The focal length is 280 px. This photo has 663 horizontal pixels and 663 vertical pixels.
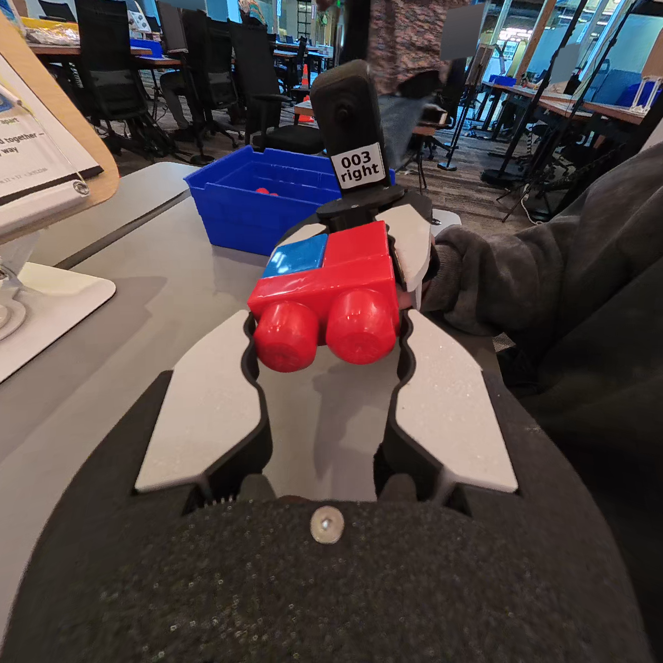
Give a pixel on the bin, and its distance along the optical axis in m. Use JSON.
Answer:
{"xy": [251, 215], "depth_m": 0.396}

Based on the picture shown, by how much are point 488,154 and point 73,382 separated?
548.1cm

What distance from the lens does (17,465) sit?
213 mm

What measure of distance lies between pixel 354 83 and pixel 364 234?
0.403ft

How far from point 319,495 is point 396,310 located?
0.18 metres

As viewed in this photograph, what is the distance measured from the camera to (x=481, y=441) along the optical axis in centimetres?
6.7

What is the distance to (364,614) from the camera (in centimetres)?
4.0

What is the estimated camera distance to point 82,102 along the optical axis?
83.39 inches

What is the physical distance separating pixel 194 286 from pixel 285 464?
10.74 inches

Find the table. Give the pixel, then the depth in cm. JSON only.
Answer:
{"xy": [150, 315], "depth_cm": 33.6}

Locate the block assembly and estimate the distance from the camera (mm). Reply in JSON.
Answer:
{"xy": [324, 283], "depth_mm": 116}

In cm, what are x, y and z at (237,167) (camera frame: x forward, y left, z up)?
(49.9, 17.0, 29.5)

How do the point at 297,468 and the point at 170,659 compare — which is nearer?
the point at 170,659

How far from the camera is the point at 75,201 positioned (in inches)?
10.28

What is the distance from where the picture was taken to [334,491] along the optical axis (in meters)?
0.22

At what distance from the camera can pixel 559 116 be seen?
2.49 m

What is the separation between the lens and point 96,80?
2029 millimetres

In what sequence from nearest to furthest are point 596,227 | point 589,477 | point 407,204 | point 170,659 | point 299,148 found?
point 170,659
point 407,204
point 589,477
point 596,227
point 299,148

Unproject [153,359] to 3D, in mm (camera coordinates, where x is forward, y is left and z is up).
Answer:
(292, 187, -30)
